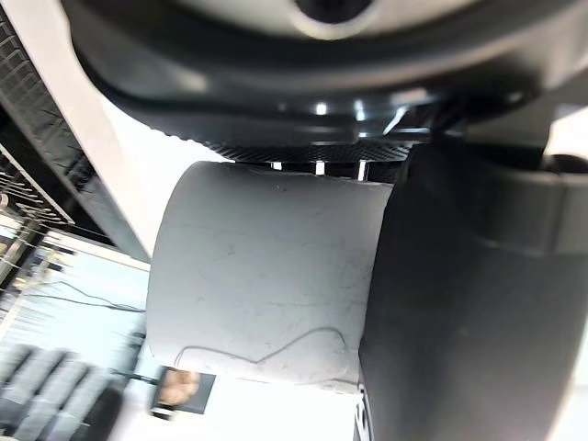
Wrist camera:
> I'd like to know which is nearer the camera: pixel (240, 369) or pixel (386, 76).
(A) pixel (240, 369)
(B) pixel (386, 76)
(B)
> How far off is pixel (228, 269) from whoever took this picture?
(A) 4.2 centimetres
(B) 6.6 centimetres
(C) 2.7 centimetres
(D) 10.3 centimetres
(B)
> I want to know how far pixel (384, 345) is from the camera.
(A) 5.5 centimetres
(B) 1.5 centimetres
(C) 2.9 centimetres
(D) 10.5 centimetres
(A)
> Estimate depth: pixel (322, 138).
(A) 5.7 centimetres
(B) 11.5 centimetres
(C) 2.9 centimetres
(A)
